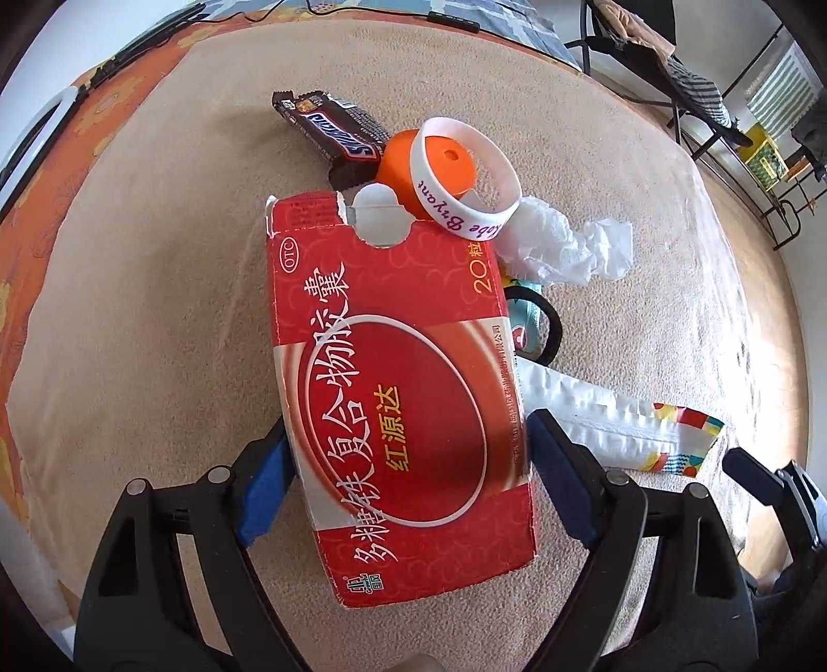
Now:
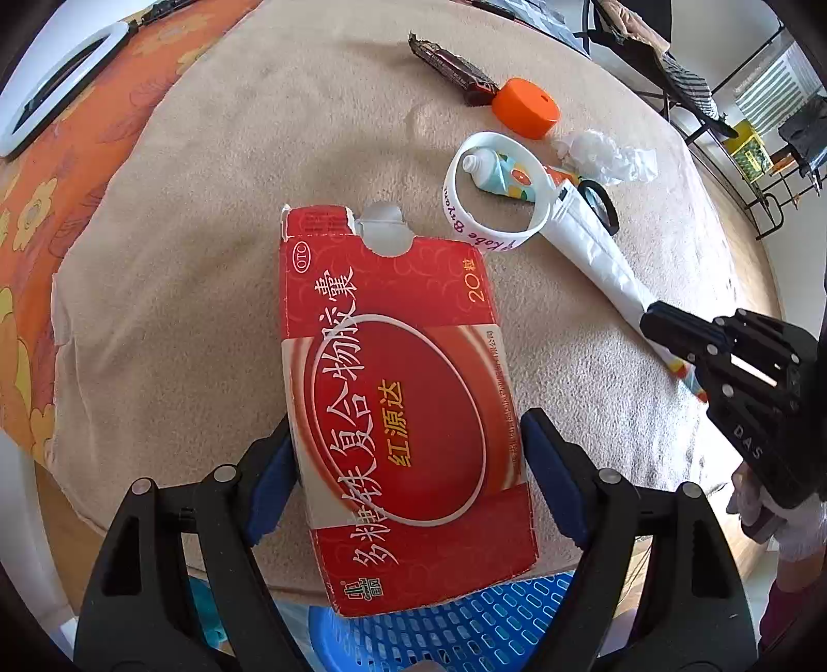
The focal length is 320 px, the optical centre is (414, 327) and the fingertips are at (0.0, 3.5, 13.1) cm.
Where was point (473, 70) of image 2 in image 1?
[363, 126]
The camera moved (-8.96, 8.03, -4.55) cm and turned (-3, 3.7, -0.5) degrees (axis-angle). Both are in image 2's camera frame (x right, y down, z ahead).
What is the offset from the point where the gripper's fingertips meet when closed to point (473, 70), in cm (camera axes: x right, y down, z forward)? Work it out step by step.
In image 1: (363, 126)
Lens distortion: too large to triangulate
Estimated depth ≈ 18.0 cm
Right of the camera ≈ 4.4 cm
Down from the camera ≈ -19.4 cm
Offset = (right, down, depth) − fingertips = (4.4, -19.4, 18.0) − (0.0, 3.5, 13.1) = (4.4, -22.9, 4.9) cm
Between the fingers? no
